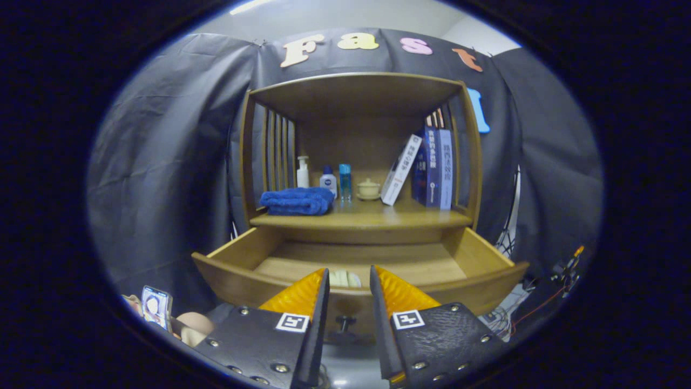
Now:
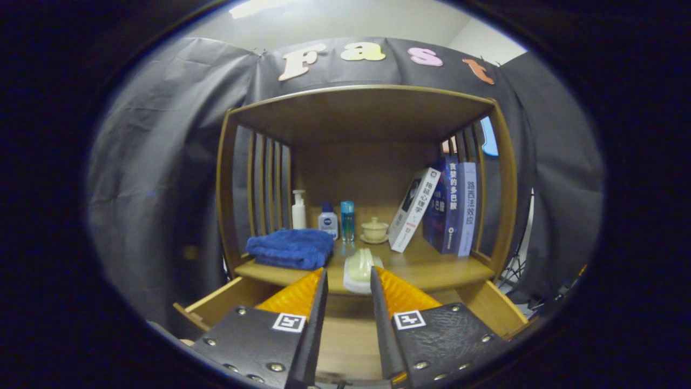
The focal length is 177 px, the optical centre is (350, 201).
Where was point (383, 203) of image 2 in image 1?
[376, 167]
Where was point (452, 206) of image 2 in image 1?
[432, 165]
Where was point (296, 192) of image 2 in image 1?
[300, 158]
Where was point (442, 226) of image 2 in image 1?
[425, 183]
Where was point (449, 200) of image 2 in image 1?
[429, 160]
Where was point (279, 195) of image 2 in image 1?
[286, 161]
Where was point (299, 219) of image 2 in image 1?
[303, 181]
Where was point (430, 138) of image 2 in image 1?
[417, 114]
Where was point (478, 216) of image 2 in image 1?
[454, 174]
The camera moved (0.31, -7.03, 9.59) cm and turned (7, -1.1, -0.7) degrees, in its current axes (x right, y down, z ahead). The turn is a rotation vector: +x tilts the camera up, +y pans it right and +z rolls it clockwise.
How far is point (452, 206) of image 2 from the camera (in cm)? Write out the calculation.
Same point in image 1: (432, 165)
Lens distortion: too large to triangulate
Depth ≈ 36.2 cm
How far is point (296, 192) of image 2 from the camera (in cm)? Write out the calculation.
Same point in image 1: (300, 158)
Lens distortion: too large to triangulate
Depth ≈ 53.1 cm
